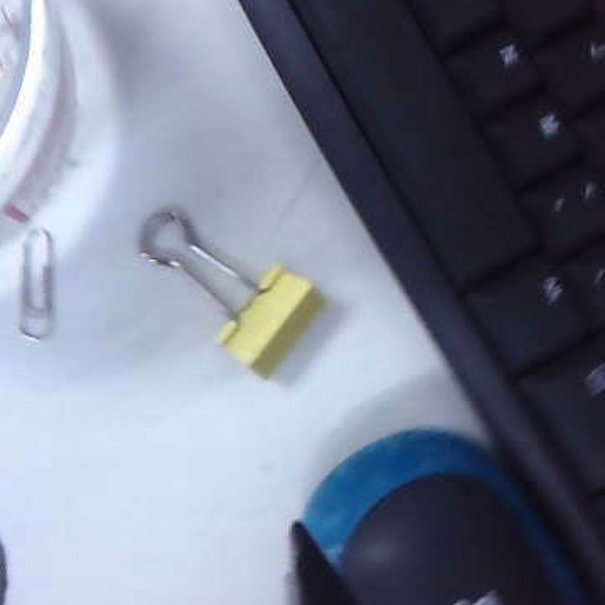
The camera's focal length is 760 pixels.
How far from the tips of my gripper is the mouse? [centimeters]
9.3 centimeters

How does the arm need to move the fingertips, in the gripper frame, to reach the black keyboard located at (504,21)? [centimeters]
right by 7.5 centimeters, up by 2.9 centimeters, forward by 12.6 centimeters

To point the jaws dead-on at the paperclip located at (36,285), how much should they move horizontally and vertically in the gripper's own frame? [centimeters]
left by 4.1 centimeters, down by 3.1 centimeters

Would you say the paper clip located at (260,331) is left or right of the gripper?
right

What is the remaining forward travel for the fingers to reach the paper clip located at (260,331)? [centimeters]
8.7 centimeters

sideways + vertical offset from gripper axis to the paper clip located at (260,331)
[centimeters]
right by 1.6 centimeters, down by 3.7 centimeters

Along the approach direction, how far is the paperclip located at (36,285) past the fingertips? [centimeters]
9.7 centimeters

